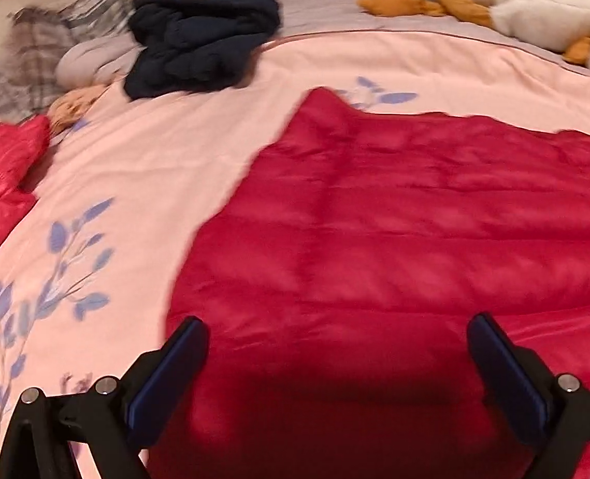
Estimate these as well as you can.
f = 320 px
[request] Are the camera and the red quilted jacket @ <445, 227> less than 10 in apart? Write 1 for yes and 0 for no.
[reply] 1
[request] At what distance from the camera does pixel <579, 319> appear? Tell me briefly.
[reply] Its depth is about 3.5 in.
[request] Guess how far pixel <565, 342> is from the lens. Tell me briefly.
[reply] It's 3.4 in away.
[request] Compare pixel <507, 249> with pixel <400, 131>: which one is closer to the camera? Tell me briefly.
[reply] The closer one is pixel <507, 249>.
[request] What's the camera depth reading for pixel <183, 231>? Tell me briefly.
[reply] 10.2 in, roughly.
